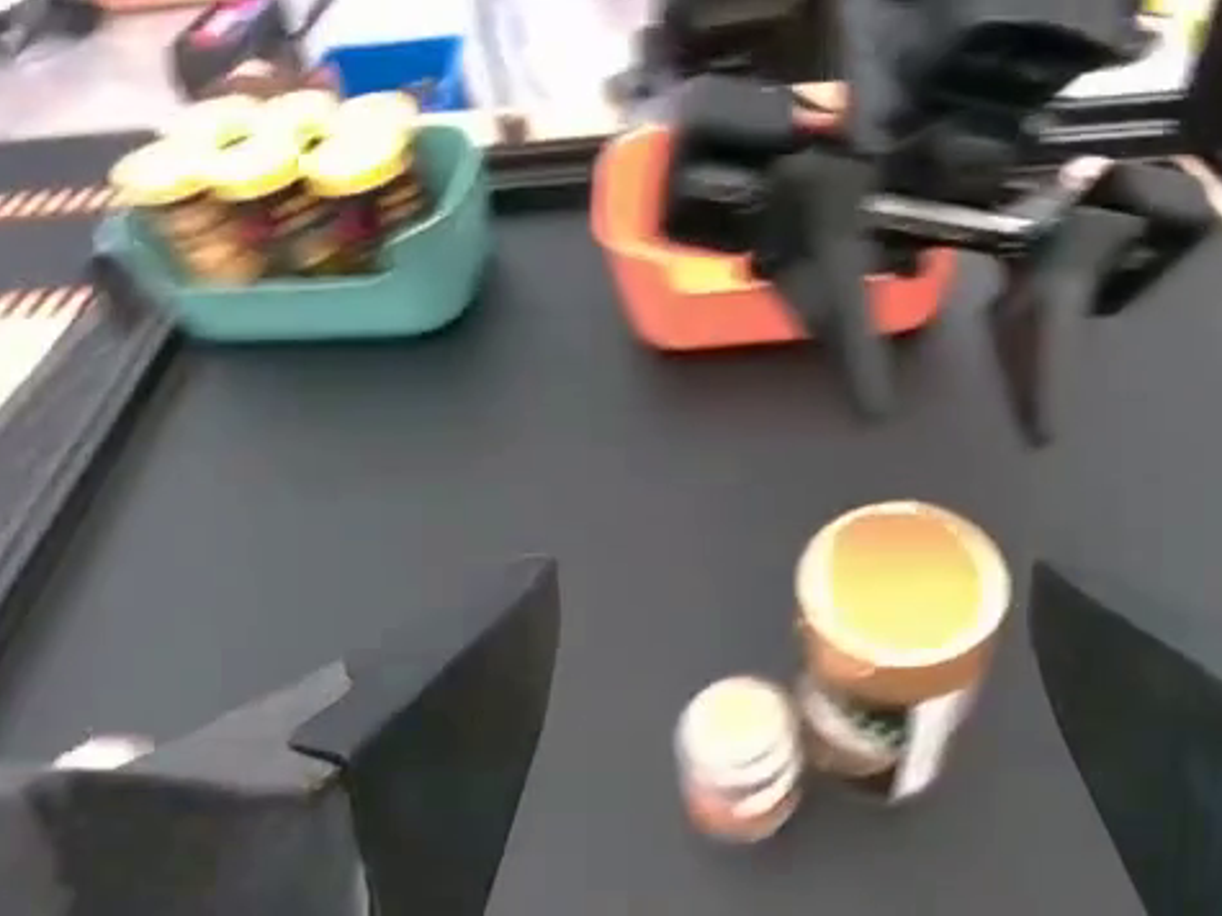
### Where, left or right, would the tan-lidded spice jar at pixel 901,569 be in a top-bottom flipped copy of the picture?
right

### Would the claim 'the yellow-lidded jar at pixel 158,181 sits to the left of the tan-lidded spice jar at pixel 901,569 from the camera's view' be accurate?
yes

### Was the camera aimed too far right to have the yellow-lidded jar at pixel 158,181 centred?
yes

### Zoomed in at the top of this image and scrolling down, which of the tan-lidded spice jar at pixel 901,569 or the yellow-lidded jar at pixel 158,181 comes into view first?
the yellow-lidded jar

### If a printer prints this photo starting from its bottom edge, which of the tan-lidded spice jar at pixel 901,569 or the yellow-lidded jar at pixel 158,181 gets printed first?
the tan-lidded spice jar

